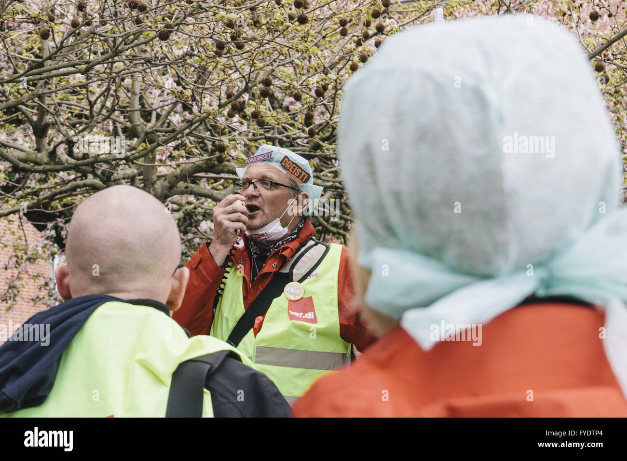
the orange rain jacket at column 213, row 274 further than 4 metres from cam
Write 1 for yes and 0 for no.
0

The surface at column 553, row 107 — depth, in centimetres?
Depth: 110.3 centimetres.

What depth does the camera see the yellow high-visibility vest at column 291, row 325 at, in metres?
The camera is 1.970 metres from the yellow high-visibility vest at column 291, row 325.

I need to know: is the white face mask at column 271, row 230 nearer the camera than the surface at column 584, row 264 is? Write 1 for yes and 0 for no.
0

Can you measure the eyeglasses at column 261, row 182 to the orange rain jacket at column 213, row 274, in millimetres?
That's roughly 348 millimetres.

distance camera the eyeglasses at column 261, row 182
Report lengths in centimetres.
230.2 centimetres.

